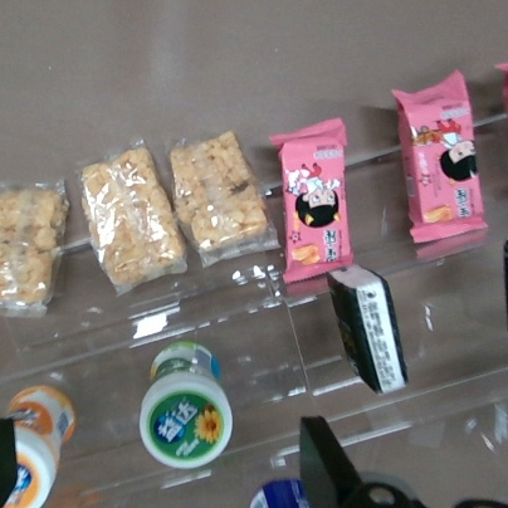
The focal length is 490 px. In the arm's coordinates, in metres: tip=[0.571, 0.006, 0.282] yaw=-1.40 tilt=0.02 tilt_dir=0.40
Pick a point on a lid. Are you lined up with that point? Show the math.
Lid: at (185, 413)
Going straight down, the gripper lands at: (185, 280)
Offset right in the picture ≈ 0.003 m
Offset up in the picture ≈ -0.053 m
Picture right, in the arm's axes = (cos(yaw), sin(yaw)) = (cos(-1.40), sin(-1.40)) = (0.170, -0.985)
Picture up, in the arm's axes = (-sin(yaw), cos(yaw)) = (0.985, 0.170)
Move = offset right × picture right + offset up × picture up = 0.003 × (0.170, -0.985) + (-0.053) × (0.985, 0.170) = (-0.052, -0.012) m
Goal = tip + move = (0.571, 0.006) + (-0.052, -0.012) = (0.519, -0.006) m
Length of the move = √((-0.052)² + (-0.012)²) = 0.053 m
Lined up (within 0.02 m)? 0.053 ≥ 0.02, so no
